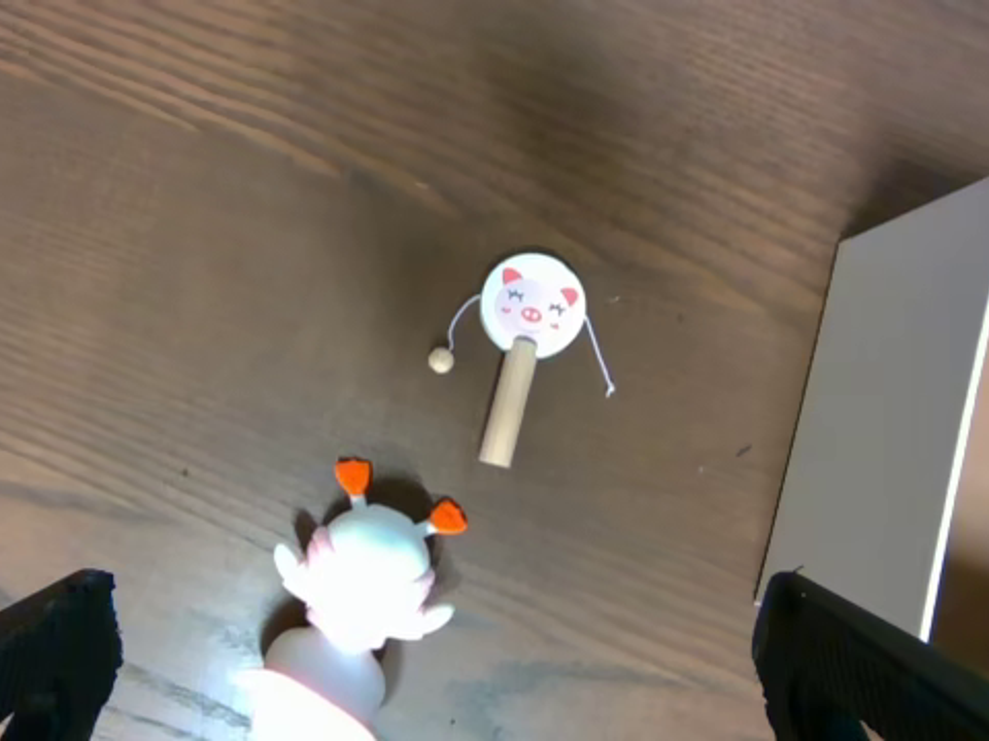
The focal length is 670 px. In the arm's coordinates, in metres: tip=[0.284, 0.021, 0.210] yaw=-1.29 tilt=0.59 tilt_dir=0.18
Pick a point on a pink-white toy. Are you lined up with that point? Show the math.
Pink-white toy: pixel (361, 577)
Where the gripper would land: (395, 508)
Error right in the picture: about -0.014 m
Error up in the picture: about -0.026 m
Picture right, in the arm's axes = (cos(yaw), sin(yaw)) = (cos(-1.29), sin(-1.29)) = (0.277, -0.961)
Picture up, in the arm's axes = (-sin(yaw), cos(yaw)) = (0.961, 0.277)
Move = error right * picture right + error up * picture up = -0.014 * (0.277, -0.961) + (-0.026) * (0.961, 0.277) = (-0.029, 0.006) m
Target = tip + move = (0.284, 0.021) + (-0.029, 0.006) = (0.255, 0.027) m
Length of the move = sqrt((-0.029)^2 + 0.006^2) = 0.030 m
Lined up (within 0.02 m)? 0.030 >= 0.02, so no
